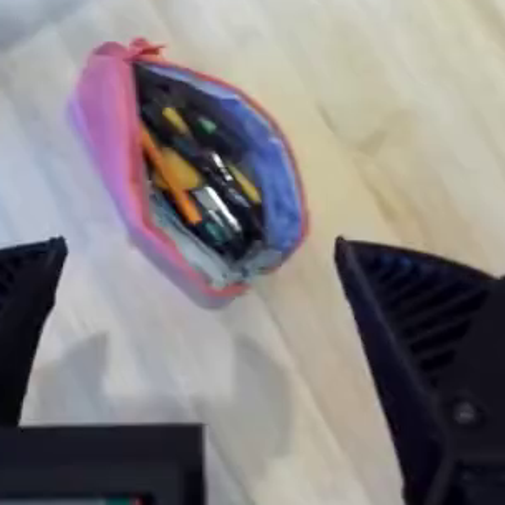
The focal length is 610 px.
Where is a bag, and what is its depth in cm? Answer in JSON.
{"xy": [125, 72], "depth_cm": 43.4}
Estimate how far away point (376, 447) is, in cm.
49.6
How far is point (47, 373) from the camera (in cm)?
47.2
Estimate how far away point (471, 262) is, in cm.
54.4
